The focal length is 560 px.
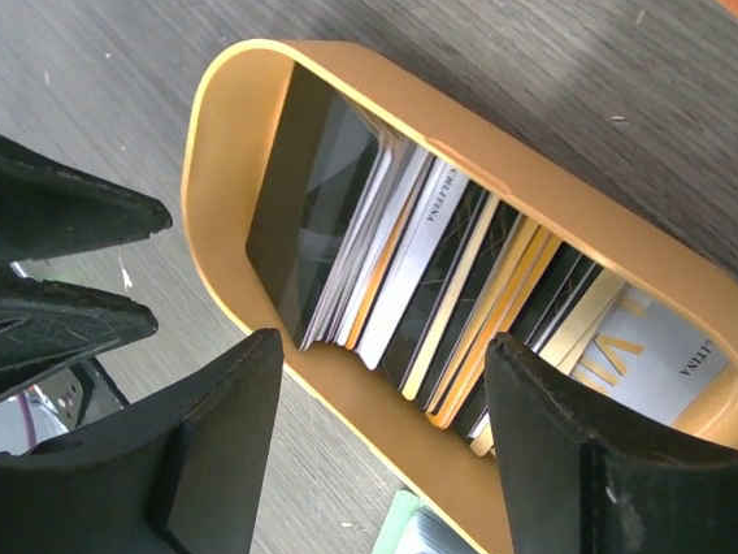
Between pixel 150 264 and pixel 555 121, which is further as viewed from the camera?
pixel 150 264

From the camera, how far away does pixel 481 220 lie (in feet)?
0.491

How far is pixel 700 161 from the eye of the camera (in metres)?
0.137

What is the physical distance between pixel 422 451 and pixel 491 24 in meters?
0.133

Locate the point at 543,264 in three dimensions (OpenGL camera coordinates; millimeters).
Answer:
(46, 3, -147)

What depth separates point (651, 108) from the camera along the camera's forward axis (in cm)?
14.0

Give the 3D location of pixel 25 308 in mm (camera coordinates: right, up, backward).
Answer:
(-99, -9, -165)

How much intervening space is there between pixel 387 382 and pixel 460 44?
0.113 m

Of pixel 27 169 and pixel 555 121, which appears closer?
pixel 555 121

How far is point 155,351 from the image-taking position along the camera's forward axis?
34.8 cm

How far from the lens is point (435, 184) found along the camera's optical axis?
15.2 centimetres

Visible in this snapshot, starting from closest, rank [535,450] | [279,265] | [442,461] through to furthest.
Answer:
[535,450] → [442,461] → [279,265]

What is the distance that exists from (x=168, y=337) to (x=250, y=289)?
0.143 meters

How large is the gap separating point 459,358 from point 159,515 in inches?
4.42

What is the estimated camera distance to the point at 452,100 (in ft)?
0.524

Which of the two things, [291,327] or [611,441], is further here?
[291,327]

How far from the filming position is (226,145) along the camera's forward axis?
19.5 cm

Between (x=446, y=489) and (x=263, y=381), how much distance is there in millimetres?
80

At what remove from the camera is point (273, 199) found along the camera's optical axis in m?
0.202

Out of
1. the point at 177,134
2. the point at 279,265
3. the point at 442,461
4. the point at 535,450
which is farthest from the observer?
the point at 177,134

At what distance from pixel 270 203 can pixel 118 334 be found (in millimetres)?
67

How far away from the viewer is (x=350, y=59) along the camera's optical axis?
156mm

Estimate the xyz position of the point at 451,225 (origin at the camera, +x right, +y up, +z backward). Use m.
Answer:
(0.023, 0.014, -0.155)
